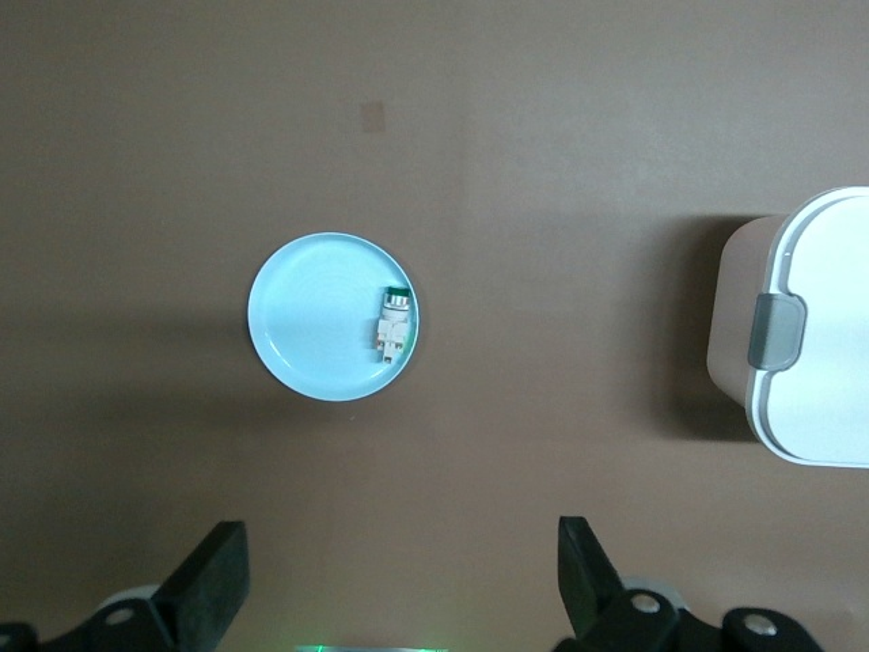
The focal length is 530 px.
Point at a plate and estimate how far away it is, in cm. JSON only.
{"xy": [302, 313], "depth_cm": 58.0}
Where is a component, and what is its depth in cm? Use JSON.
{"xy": [391, 328], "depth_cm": 55.1}
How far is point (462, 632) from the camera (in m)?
0.662
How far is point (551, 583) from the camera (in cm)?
64.9
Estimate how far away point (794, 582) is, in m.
0.648
